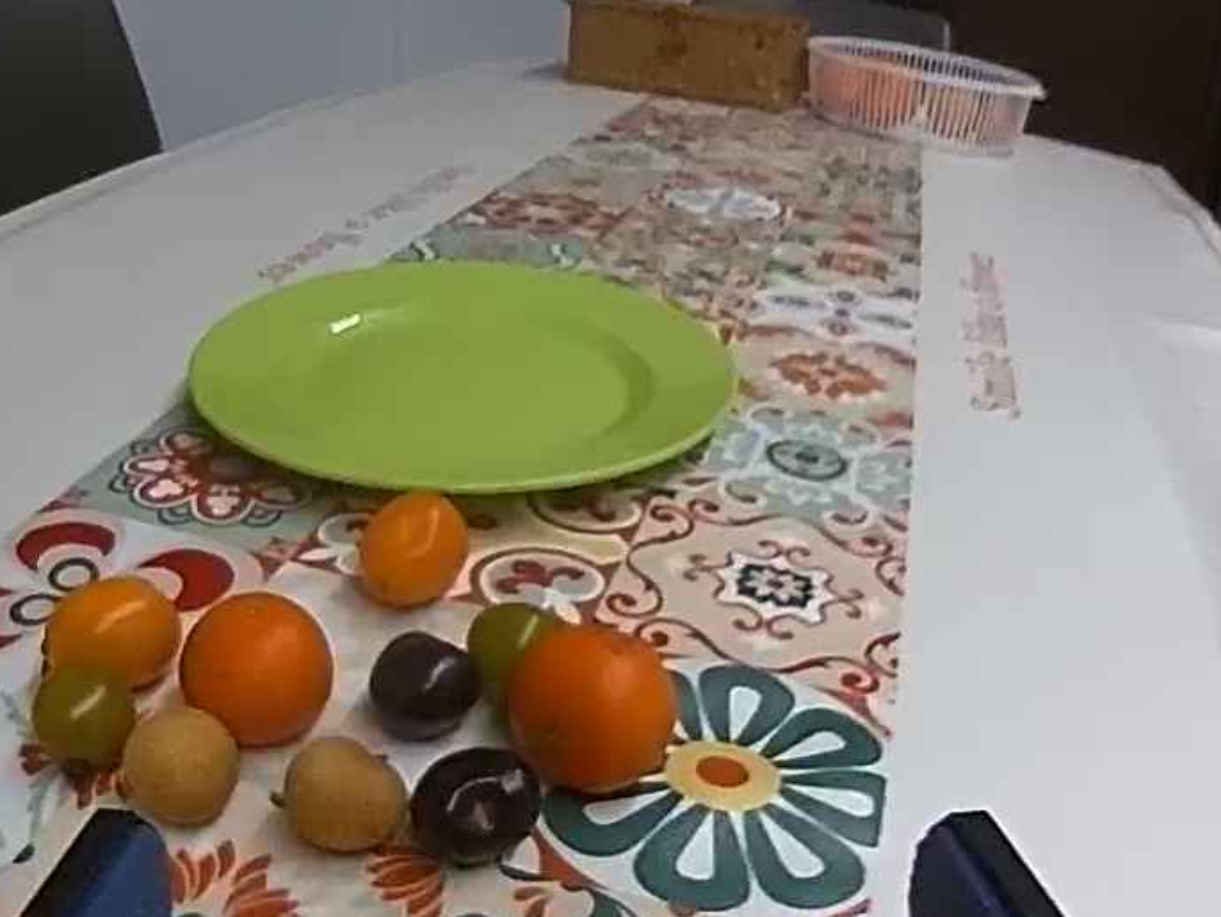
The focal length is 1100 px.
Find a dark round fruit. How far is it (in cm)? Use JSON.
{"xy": [470, 809], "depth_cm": 23.7}
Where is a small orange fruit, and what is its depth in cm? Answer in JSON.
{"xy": [253, 665], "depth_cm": 26.0}
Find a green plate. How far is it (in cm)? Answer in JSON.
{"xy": [431, 374], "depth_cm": 46.0}
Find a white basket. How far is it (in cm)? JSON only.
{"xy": [865, 86], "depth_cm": 103.9}
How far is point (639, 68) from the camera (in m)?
1.127
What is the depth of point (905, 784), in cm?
27.4
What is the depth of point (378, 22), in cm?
200.7
